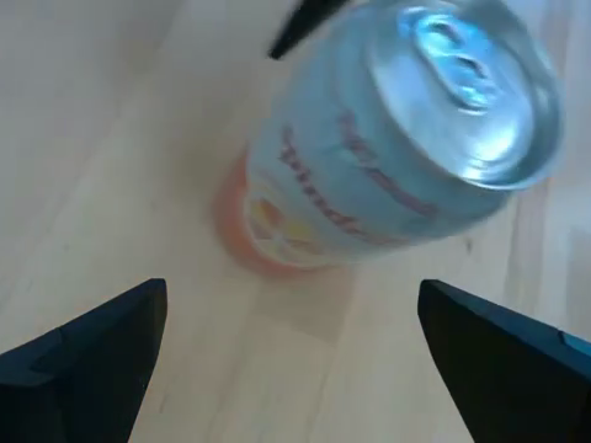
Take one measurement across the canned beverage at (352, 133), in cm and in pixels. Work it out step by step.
True size ≈ 13.3 cm
Endpoints: (237, 164), (555, 81)
Size in pixels = √((555 - 237)² + (164 - 81)²) = 329 px
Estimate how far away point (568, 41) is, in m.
0.316
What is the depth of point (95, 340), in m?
0.070
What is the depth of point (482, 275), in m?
0.232
